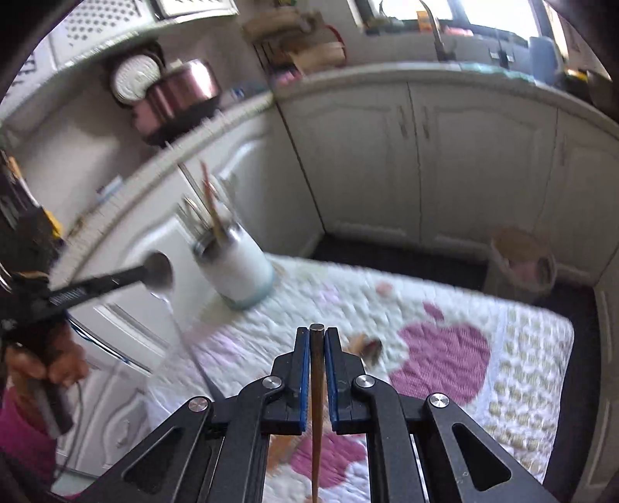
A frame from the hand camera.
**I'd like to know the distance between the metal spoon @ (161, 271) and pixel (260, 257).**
0.177 m.

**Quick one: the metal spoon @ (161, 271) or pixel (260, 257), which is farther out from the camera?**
Pixel (260, 257).

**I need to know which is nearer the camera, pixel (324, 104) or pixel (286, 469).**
Pixel (286, 469).

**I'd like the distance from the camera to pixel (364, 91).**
0.535 m.

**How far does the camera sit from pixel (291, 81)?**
0.623 m.

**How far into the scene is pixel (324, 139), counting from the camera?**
0.745 m.

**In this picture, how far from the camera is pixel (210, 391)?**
0.295 m.

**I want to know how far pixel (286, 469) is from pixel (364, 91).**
0.849 m.

